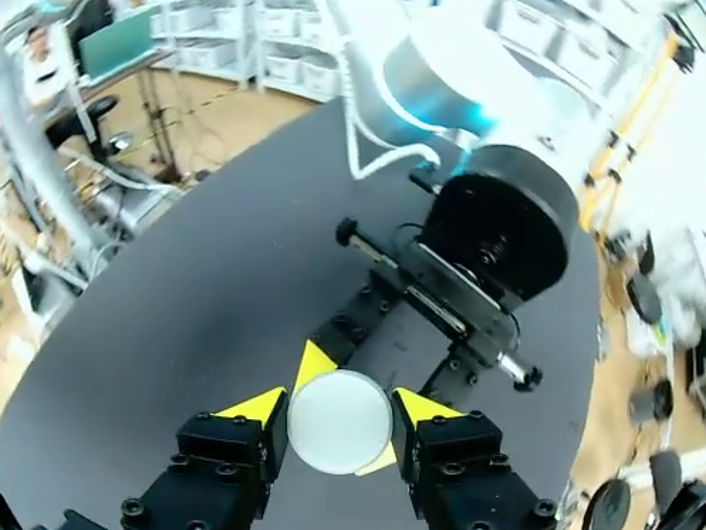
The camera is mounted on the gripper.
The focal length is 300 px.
depth margin the surface at (489, 250) over the surface at (466, 517) = 82 mm.
camera proximity the surface at (340, 465) vs the surface at (196, 135) = The surface at (340, 465).
the surface at (208, 112) z-depth = 1863 mm.
depth at the surface at (284, 83) = 1906 mm.
